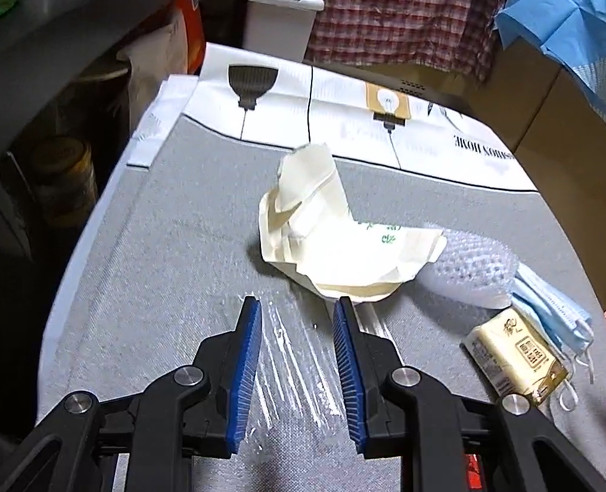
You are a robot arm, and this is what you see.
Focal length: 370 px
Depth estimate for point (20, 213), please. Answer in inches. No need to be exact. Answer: About 11 in from the camera.
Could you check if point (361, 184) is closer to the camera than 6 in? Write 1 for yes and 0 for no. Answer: 0
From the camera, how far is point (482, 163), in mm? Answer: Depth: 407 mm.
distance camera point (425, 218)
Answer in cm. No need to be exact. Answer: Maybe 32 cm.
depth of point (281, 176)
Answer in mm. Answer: About 223 mm.
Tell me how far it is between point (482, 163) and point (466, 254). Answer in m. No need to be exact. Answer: Somewhere around 0.23 m.
